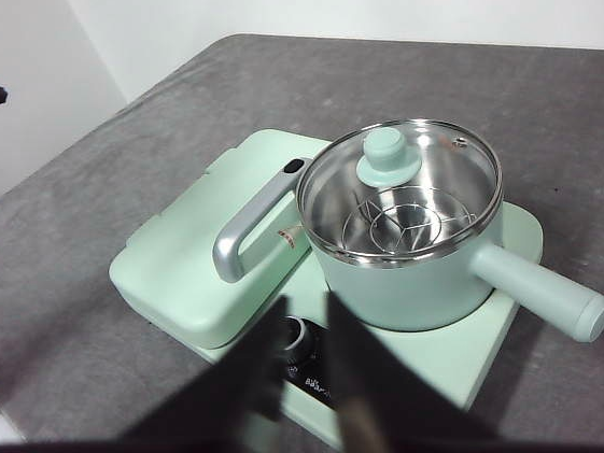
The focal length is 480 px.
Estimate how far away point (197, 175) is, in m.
0.722
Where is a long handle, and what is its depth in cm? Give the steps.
Position in the image: (538, 286)
Edges: (528, 308), (551, 270)
Apparent span = √((551 - 528)² + (308 - 270)²) = 44 px
True span ≈ 2.8 cm
Distance = focal length · true span / apparent span = 480 · 2.8 / 44 = 30.5 cm
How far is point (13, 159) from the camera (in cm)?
143.2
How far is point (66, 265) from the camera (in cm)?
65.0
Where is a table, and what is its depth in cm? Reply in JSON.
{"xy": [81, 217], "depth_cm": 72.4}
